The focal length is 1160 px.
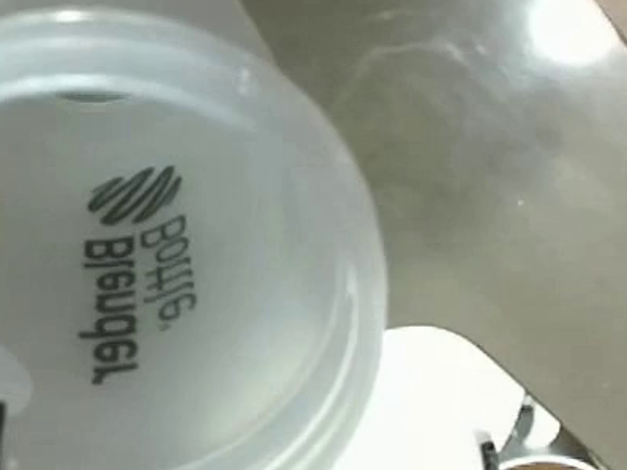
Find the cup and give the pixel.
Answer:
(75, 286)

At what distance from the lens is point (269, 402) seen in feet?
0.631

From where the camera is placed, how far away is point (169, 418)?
0.660ft

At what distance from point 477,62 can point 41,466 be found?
21.2 cm

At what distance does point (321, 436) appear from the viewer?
18.3cm

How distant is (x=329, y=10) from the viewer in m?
0.343

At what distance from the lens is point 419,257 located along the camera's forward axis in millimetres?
387

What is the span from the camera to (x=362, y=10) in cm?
34.5

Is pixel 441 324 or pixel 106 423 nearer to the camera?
pixel 106 423

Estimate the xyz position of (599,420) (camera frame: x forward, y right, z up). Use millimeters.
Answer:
(428, 99, -66)

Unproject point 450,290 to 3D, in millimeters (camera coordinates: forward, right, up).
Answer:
(394, 44, -19)

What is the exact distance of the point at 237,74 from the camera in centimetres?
15.0

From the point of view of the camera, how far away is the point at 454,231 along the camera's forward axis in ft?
1.258

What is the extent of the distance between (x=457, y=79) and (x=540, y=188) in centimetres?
4.8

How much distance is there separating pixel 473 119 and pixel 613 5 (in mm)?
947

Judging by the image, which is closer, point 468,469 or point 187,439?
point 187,439

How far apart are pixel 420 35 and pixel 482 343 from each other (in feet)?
0.367

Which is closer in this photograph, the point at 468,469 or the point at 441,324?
the point at 441,324
